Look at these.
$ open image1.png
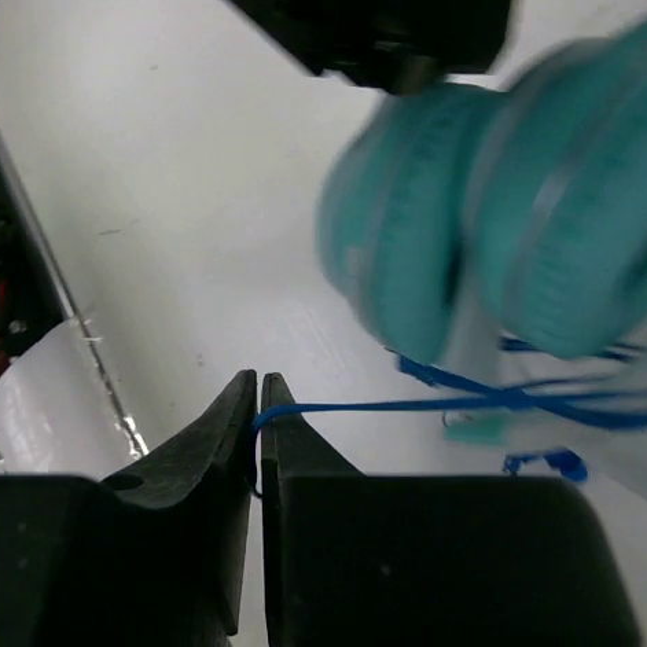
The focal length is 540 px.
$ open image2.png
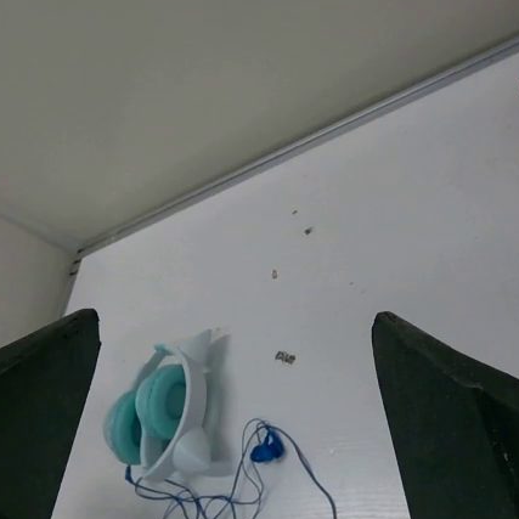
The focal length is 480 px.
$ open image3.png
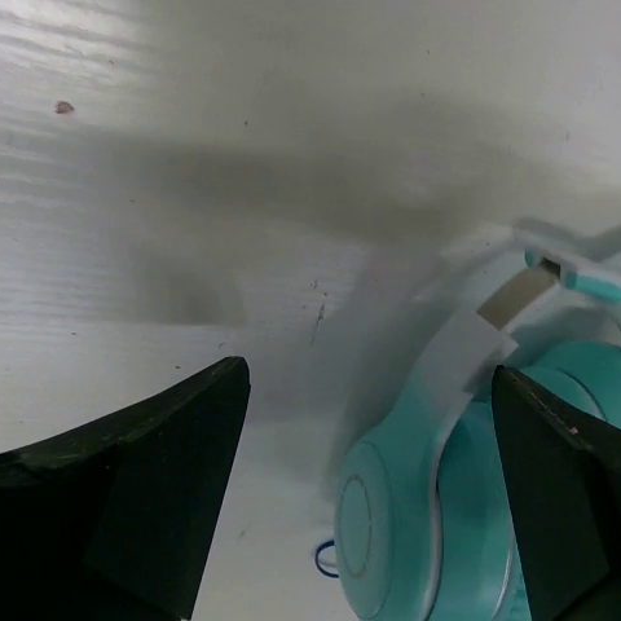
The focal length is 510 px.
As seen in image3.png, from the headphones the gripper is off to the left.
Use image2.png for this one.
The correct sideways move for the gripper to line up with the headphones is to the left.
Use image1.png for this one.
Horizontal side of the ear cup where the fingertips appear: left
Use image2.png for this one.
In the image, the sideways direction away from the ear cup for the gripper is right.
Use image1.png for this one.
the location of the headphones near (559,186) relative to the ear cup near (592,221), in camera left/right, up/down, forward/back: 0.005 meters to the left, 0.008 meters up and 0.003 meters forward
